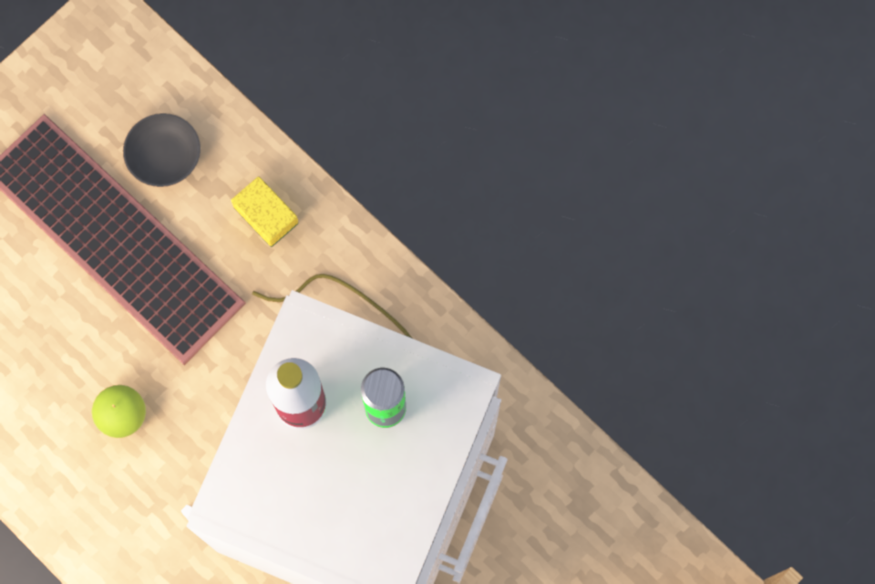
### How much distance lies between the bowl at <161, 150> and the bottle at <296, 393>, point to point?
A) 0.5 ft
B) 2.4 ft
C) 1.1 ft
B

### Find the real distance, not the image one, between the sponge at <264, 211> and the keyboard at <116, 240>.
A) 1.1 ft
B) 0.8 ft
B

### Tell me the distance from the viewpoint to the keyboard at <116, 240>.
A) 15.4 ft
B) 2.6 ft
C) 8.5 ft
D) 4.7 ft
C

